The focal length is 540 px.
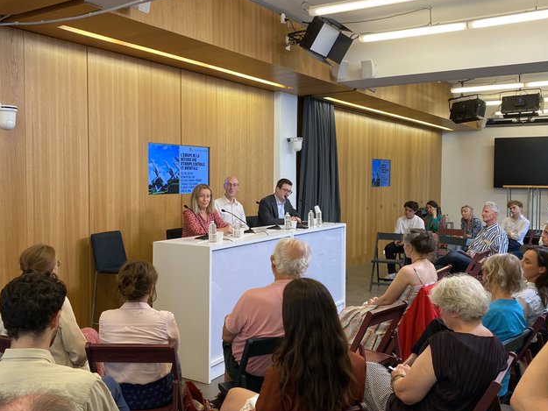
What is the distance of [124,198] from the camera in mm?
5624

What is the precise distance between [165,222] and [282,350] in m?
4.46

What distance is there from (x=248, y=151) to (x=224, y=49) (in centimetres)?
216

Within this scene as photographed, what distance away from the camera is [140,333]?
2699 mm

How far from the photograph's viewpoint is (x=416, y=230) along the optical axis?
404 centimetres

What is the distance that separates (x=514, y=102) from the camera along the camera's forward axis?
9546 mm

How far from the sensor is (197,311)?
4141mm

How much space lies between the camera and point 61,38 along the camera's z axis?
16.2ft

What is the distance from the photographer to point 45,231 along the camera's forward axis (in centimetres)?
483

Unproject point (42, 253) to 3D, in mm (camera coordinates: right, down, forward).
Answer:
(-1268, 264, 2927)

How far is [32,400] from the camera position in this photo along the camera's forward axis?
101 centimetres

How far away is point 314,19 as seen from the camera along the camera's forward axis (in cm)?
580

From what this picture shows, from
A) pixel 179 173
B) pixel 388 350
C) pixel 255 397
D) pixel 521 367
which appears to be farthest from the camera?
pixel 179 173

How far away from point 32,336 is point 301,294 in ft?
2.93

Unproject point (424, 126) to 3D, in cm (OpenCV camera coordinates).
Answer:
(379, -198, 1356)

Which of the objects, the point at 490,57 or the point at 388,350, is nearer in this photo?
the point at 388,350

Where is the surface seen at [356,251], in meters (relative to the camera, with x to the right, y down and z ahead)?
(1.61, 0.89, 10.47)

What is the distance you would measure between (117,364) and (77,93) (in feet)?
10.7

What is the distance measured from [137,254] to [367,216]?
243 inches

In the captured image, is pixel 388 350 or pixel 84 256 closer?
pixel 388 350

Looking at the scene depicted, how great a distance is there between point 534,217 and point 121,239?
1153 centimetres

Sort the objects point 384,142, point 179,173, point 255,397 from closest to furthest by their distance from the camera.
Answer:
point 255,397 < point 179,173 < point 384,142

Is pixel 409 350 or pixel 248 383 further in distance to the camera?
pixel 409 350
